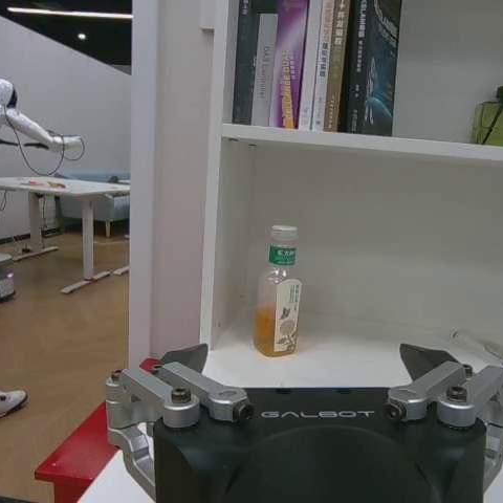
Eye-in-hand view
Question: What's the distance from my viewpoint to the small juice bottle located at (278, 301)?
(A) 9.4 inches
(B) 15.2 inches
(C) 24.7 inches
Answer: C

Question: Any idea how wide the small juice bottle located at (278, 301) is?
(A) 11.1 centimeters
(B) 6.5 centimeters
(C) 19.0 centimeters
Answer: B

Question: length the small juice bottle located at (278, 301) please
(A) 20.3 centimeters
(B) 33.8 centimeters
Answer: A

